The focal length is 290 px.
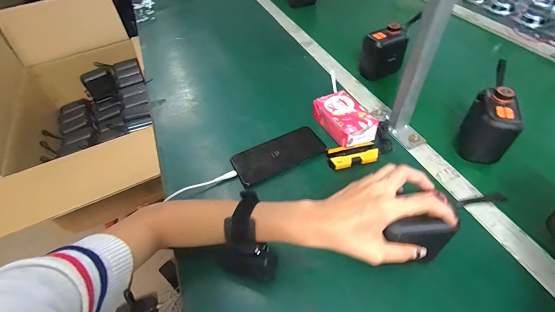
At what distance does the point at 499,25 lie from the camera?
72.8 centimetres

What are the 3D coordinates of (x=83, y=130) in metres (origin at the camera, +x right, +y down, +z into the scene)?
(-0.652, -0.087, 0.975)

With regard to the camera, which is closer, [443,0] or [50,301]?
[50,301]

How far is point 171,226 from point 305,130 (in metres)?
0.28

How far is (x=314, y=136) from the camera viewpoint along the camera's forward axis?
1.681ft

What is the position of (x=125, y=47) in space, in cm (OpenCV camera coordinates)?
(-54.3, -38.6, 103.3)

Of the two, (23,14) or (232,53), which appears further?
(23,14)

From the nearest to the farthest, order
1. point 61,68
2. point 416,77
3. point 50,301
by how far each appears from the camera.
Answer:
point 50,301, point 416,77, point 61,68

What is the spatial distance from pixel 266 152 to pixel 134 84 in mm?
663

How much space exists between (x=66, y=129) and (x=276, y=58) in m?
0.76

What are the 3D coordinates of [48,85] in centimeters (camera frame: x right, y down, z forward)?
(-79.8, -24.7, 100.9)

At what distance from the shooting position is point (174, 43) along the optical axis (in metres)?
0.82

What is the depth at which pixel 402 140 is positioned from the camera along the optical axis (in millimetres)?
502

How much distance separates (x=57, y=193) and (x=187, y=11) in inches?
27.66

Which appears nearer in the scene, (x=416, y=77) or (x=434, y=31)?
(x=434, y=31)

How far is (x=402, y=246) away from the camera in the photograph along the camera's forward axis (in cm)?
30.2

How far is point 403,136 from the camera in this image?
506 mm

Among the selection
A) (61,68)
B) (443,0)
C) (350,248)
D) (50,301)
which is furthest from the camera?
(61,68)

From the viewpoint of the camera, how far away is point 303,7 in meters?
0.97

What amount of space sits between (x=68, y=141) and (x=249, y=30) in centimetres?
69.4

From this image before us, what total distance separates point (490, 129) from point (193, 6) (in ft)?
3.22

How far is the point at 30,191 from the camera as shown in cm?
60.4

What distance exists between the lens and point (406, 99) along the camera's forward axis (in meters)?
0.47
